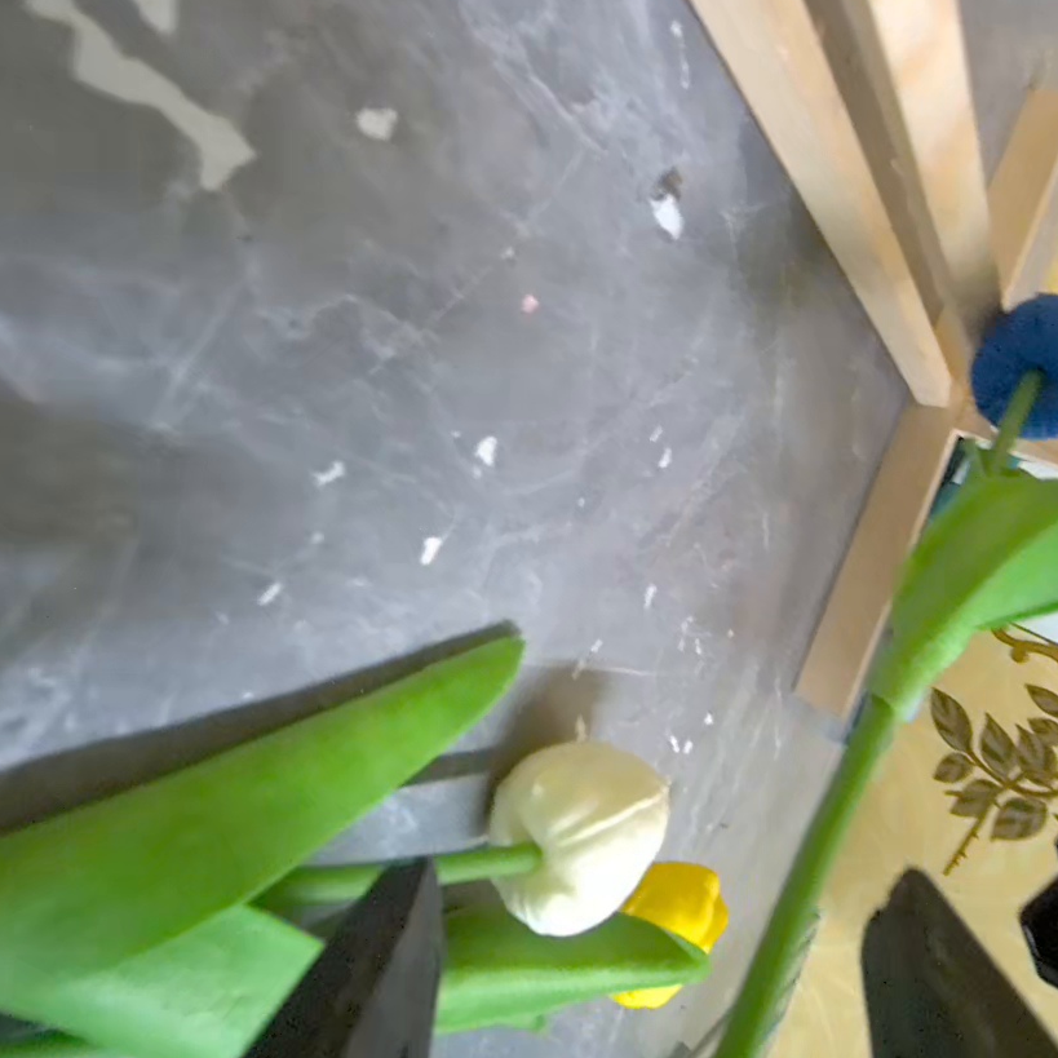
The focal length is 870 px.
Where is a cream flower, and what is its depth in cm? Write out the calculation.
Pixel: (578, 797)
Edges: (504, 779), (636, 884)
Span in pixels = sqrt((636 - 504)**2 + (884 - 779)**2) = 169 px
Actual span ~ 3.3 cm
Depth = focal length * actual span / span in pixels = 870 * 3.3 / 169 = 17.0 cm
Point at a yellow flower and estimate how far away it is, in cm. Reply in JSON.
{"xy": [681, 899], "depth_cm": 23.8}
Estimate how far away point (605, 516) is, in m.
0.187
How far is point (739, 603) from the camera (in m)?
0.282
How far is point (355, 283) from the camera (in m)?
0.112
